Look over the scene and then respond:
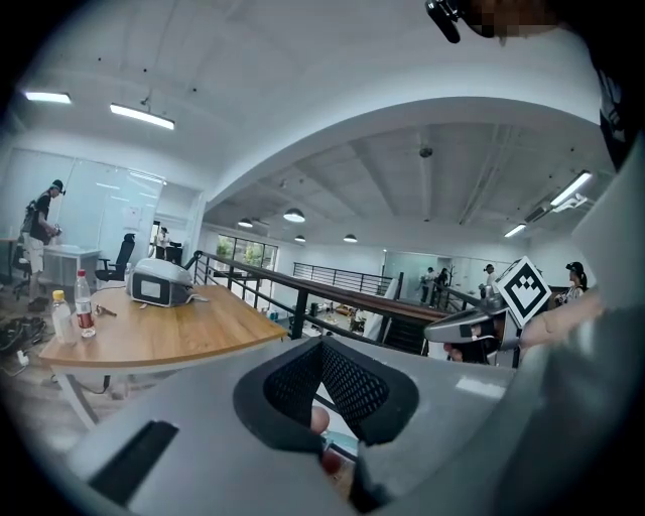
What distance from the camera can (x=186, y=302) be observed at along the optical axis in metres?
0.716

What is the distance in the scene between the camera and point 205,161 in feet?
8.446

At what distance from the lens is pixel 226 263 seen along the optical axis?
1.827 metres

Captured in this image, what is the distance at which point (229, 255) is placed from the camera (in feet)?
19.309

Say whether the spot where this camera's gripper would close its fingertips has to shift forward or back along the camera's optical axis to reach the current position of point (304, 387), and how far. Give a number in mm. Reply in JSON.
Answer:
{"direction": "back", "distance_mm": 27}

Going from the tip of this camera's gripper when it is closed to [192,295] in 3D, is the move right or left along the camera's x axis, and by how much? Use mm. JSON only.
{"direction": "left", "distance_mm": 834}

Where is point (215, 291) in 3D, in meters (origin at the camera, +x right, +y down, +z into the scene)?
(-0.860, 0.260, 1.070)

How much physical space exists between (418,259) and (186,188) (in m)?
7.812

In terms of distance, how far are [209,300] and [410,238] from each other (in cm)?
620.0

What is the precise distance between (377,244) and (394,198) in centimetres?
206.4

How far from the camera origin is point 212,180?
2822 millimetres

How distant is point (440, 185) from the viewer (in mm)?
3135

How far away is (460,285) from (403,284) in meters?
2.272

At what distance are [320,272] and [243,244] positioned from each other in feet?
12.502

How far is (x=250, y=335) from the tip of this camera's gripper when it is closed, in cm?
66.4

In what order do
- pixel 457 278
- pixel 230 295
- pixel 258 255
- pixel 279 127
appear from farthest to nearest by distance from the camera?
pixel 258 255, pixel 457 278, pixel 279 127, pixel 230 295

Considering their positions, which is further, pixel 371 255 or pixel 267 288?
pixel 267 288

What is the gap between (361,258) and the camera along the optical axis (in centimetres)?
629.1

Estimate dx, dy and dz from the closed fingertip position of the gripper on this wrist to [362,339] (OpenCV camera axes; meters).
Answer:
(0.202, 0.361, 0.616)

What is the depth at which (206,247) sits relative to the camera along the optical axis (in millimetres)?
5111

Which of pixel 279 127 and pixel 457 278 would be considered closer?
pixel 279 127

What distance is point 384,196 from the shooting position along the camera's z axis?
433.8cm

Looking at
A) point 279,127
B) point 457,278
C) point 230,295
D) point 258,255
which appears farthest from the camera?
point 258,255

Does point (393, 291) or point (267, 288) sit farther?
point (267, 288)

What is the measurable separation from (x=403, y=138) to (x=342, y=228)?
4.665 meters

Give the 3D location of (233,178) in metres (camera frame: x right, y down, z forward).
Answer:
(-1.378, -1.258, 2.016)

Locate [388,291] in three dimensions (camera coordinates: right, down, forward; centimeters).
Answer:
(214.8, 104.4, 463.5)
